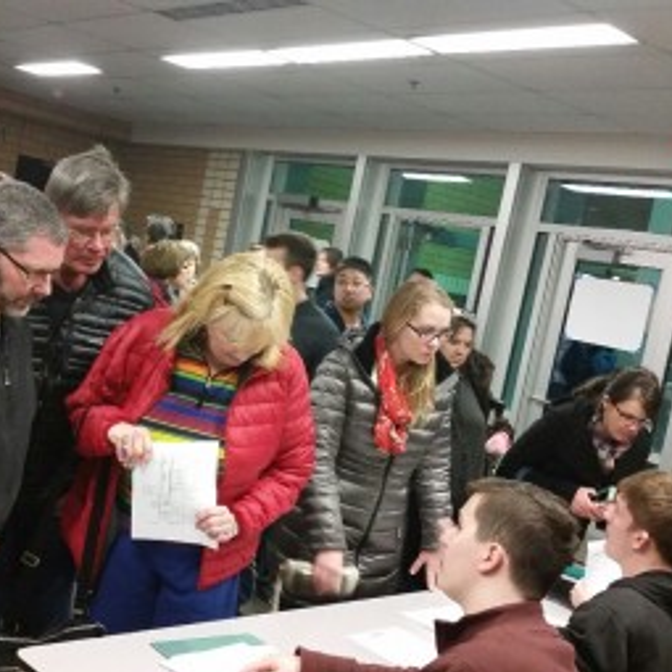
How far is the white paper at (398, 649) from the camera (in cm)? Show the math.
Edge pixels: (350, 638), (436, 652)
Physical span: about 19.8 cm
Apparent span = sqrt((436 - 350)^2 + (652 - 638)^2) = 87 px
Focal length: about 920 px
Depth = focal length * physical span / apparent span = 920 * 19.8 / 87 = 209.4 cm
